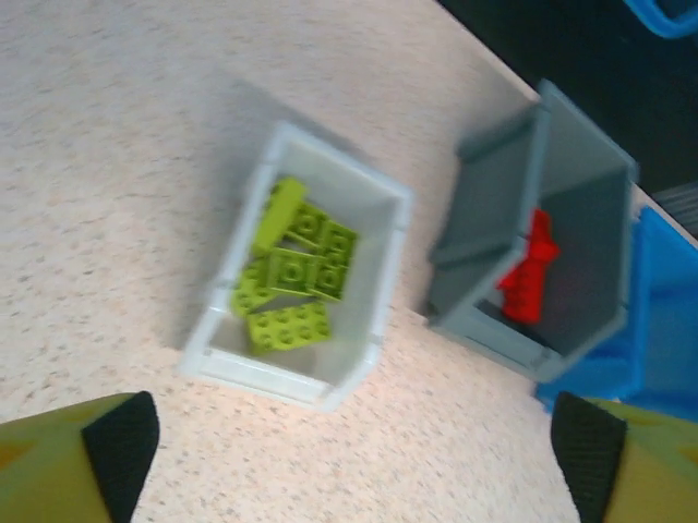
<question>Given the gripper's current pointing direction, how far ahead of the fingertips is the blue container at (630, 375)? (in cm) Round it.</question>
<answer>It's 23 centimetres.</answer>
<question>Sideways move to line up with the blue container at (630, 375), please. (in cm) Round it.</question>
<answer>25 centimetres right or so.</answer>
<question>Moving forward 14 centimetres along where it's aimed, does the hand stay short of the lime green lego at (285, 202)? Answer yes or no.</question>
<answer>yes</answer>
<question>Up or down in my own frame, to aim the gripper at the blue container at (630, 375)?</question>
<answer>In the gripper frame, the vertical direction toward the blue container at (630, 375) is down.</answer>
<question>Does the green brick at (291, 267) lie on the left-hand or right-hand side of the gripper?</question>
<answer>That's left.</answer>
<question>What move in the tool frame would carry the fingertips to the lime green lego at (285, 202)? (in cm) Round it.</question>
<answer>Move 6 centimetres left, 4 centimetres down and 25 centimetres forward.</answer>
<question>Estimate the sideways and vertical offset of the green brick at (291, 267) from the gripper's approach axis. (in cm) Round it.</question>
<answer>Aligning the claw with the green brick at (291, 267) in the end effector's frame takes 5 centimetres left and 8 centimetres down.</answer>
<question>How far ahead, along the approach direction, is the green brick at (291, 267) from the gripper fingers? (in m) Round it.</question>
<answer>Close to 0.22 metres.</answer>
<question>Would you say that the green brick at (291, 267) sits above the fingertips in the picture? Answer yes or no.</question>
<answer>Yes.</answer>
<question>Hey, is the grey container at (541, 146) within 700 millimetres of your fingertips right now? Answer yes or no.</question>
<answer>yes</answer>
